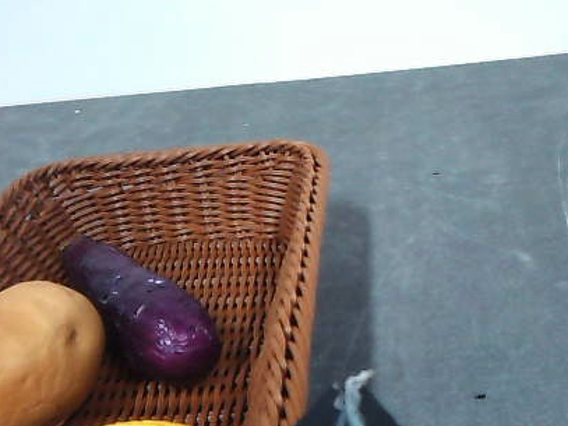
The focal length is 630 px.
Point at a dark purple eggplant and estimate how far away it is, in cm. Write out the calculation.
Location: (165, 334)
Edge pixels: (108, 329), (172, 282)
Apparent span = sqrt((172 - 108)**2 + (329 - 282)**2) = 79 px
Real span ~ 3.5 cm
Depth = focal length * real span / apparent span = 630 * 3.5 / 79 = 27.9 cm
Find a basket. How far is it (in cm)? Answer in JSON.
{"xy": [226, 217], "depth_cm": 40.3}
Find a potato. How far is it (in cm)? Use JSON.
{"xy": [3, 369], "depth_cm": 23.8}
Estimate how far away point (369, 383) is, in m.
0.303
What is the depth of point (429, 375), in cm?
30.4
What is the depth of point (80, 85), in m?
0.727
